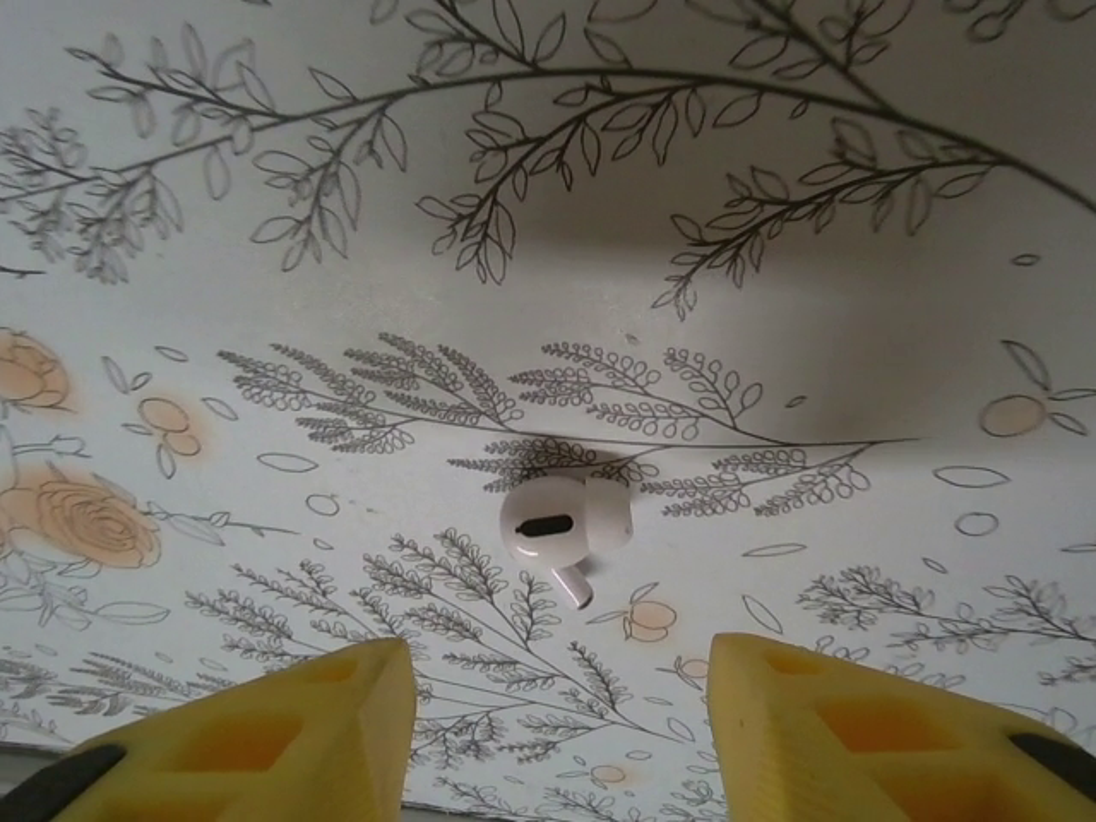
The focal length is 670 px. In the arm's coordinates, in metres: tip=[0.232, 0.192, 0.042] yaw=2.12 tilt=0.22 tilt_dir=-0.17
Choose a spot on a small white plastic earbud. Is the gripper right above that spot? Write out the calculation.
Small white plastic earbud: at (557, 521)
Going straight down, the gripper lands at: (576, 562)
Offset right in the picture ≈ -0.003 m
Offset up in the picture ≈ 0.008 m
Picture right, in the arm's axes = (cos(yaw), sin(yaw)) = (cos(2.12), sin(2.12)) = (-0.522, 0.853)
Picture up, in the arm's axes = (-sin(yaw), cos(yaw)) = (-0.853, -0.522)
Move = offset right * picture right + offset up * picture up = -0.003 * (-0.522, 0.853) + 0.008 * (-0.853, -0.522) = (-0.005, -0.007) m
Target = tip + move = (0.232, 0.192) + (-0.005, -0.007) = (0.227, 0.185) m
Length of the move = sqrt((-0.005)^2 + (-0.007)^2) = 0.009 m
Lined up (within 0.02 m)? 0.009 < 0.02, so yes
